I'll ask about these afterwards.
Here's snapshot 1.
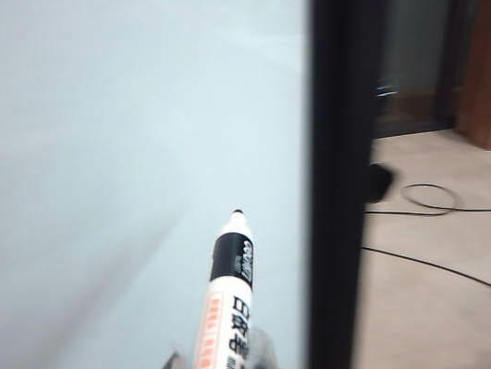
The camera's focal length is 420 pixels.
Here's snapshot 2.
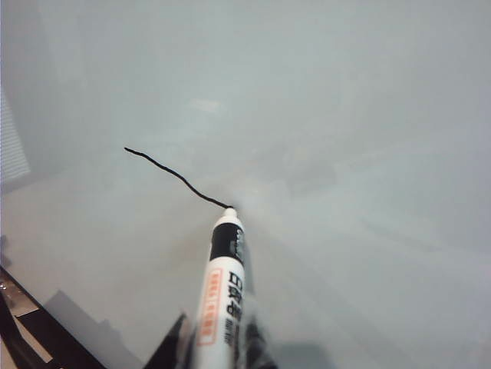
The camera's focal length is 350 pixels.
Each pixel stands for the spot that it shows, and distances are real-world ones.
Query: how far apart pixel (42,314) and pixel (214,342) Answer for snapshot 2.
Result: Roughly 61.8 centimetres.
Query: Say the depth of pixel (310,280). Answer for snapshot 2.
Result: Roughly 19.0 centimetres.
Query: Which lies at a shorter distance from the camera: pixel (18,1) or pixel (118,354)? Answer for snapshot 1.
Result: Pixel (18,1).
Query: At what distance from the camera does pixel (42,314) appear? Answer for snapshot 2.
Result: Roughly 57.3 centimetres.
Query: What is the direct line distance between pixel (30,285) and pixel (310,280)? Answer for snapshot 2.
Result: Roughly 48.0 centimetres.
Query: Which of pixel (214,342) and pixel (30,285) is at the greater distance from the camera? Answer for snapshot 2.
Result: Pixel (30,285).
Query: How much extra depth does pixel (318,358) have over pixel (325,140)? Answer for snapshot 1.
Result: Roughly 7.6 centimetres.
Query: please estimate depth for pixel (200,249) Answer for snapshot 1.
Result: Roughly 24.1 centimetres.
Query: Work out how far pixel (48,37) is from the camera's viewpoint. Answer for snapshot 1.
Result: Roughly 17.7 centimetres.
